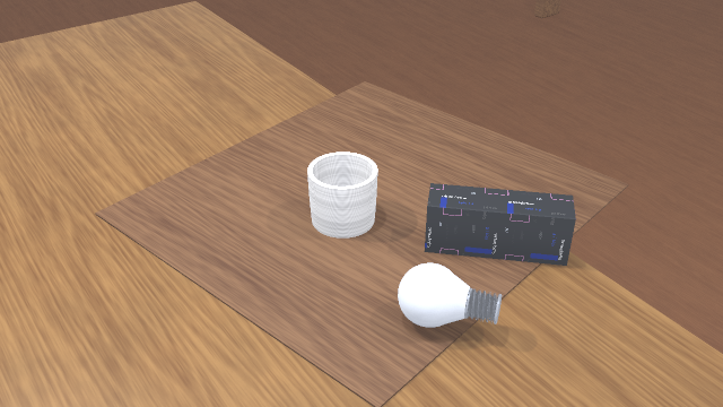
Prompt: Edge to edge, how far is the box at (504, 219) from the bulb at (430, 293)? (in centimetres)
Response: 6.4 cm.

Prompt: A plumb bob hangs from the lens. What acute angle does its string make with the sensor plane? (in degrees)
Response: 34 deg.

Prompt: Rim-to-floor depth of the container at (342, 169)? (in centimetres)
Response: 5.5 cm.

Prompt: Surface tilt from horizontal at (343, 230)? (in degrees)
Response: 87 deg.

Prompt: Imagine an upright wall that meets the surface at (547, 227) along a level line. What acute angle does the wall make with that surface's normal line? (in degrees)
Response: 90 deg.

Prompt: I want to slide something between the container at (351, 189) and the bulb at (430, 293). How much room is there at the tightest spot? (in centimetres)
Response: 10.4 cm.

